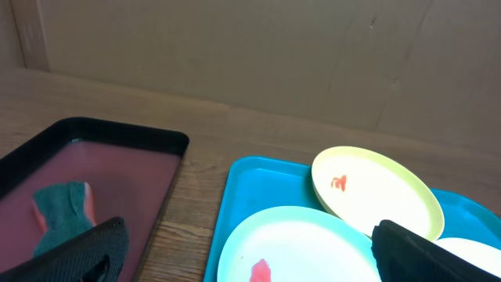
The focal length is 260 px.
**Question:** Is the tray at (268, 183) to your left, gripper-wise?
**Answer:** Nope

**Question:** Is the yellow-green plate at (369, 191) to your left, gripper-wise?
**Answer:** Nope

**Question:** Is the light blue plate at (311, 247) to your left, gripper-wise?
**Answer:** Nope

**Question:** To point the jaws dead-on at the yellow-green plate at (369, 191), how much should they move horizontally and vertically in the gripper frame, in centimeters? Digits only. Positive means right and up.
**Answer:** (18.4, -17.1)

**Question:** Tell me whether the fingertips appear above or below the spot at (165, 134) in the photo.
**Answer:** Below

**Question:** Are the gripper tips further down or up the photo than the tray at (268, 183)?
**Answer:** Down

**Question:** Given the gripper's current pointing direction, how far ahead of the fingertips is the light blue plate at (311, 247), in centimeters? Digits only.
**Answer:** 13.7

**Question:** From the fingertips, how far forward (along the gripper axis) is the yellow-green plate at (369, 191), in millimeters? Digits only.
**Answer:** 250

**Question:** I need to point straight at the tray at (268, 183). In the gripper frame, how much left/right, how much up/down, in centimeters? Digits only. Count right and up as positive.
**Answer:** (2.6, -14.9)

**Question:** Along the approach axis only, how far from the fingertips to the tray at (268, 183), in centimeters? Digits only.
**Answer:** 24.1

